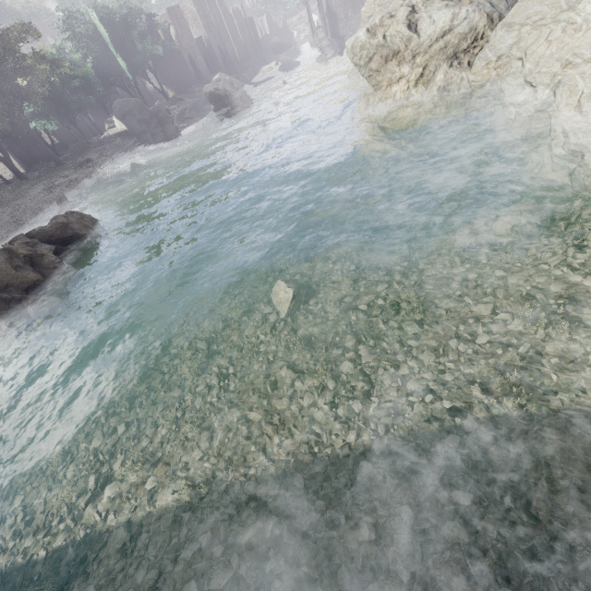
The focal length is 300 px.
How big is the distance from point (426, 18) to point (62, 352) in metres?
12.8

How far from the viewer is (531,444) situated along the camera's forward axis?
8.87 ft

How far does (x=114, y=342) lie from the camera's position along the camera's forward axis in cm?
695

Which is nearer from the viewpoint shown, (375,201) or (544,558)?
(544,558)

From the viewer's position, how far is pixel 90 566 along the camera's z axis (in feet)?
11.5

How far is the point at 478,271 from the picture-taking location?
452cm

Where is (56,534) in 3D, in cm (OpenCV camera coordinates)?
(-325, 325, 402)

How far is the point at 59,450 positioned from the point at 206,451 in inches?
125

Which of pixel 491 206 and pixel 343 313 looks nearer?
pixel 343 313

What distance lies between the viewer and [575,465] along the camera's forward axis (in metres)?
2.48

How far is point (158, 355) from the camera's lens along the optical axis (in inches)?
232

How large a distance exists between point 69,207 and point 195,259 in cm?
1285

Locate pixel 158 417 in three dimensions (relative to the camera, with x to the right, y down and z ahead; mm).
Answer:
(-2208, 1970, 4758)

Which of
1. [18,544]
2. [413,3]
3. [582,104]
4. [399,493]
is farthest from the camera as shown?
[413,3]

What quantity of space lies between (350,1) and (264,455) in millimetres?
54173

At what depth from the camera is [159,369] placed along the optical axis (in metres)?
5.60

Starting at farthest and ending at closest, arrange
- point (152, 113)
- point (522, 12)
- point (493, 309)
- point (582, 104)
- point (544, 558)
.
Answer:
point (152, 113) → point (522, 12) → point (582, 104) → point (493, 309) → point (544, 558)

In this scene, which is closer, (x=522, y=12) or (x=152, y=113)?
(x=522, y=12)

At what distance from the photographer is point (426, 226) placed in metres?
7.36

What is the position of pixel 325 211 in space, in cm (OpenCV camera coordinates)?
(87, -245, 855)

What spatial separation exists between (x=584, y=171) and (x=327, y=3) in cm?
4966

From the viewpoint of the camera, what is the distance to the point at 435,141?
8211 mm

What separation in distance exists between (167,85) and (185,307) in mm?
61124
